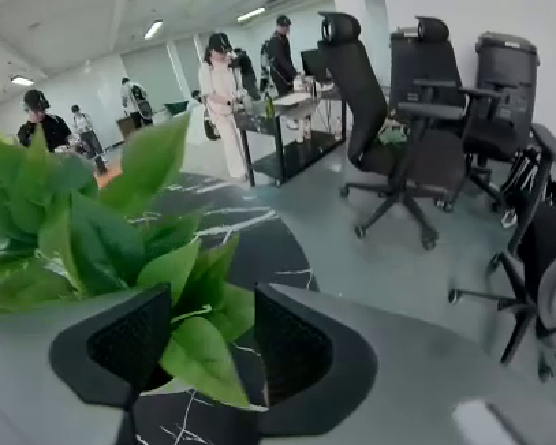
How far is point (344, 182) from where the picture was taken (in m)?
1.615

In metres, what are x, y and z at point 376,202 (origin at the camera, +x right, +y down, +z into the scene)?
(0.665, -0.116, 1.405)

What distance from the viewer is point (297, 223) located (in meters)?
1.388

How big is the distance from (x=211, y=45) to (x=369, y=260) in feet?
6.889

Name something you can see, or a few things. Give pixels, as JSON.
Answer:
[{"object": "potted plant", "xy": [75, 216]}]

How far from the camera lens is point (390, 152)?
0.984 m

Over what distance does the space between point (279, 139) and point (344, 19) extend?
2.745 feet

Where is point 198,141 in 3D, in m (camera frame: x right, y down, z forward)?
(-1.556, -1.640, 3.724)

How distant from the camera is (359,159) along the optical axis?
109.7 cm

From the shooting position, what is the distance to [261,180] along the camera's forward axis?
5.917 feet

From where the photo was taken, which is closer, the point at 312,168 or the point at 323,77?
the point at 312,168

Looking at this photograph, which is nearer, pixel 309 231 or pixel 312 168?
pixel 309 231

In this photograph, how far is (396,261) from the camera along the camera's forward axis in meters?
1.098

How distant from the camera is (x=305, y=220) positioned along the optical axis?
4.562 feet

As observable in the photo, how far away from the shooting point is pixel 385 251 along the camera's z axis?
114.7cm

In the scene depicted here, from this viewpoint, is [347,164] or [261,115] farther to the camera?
[347,164]

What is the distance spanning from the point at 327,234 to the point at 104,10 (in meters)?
4.482

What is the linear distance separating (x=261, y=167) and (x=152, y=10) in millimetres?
4140
